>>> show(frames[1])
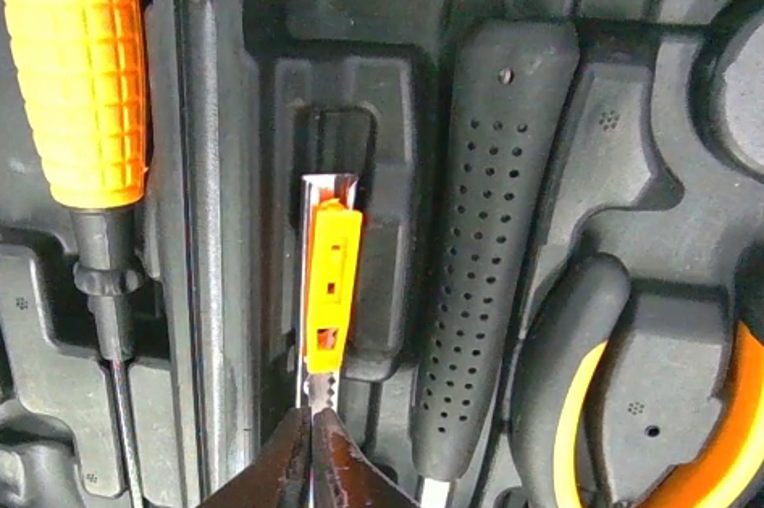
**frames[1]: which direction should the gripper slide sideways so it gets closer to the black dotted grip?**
right

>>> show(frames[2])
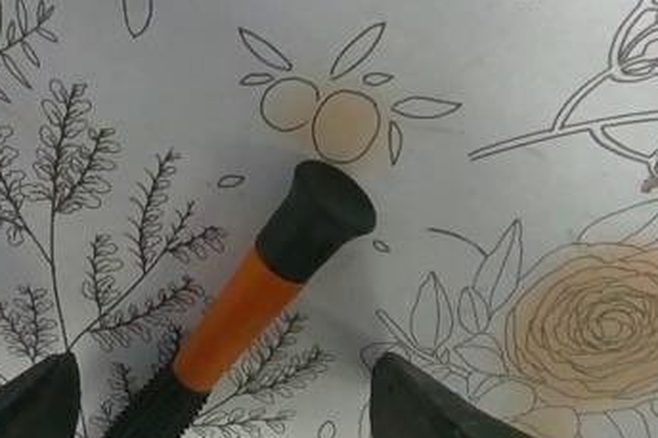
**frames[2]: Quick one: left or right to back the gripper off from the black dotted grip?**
right

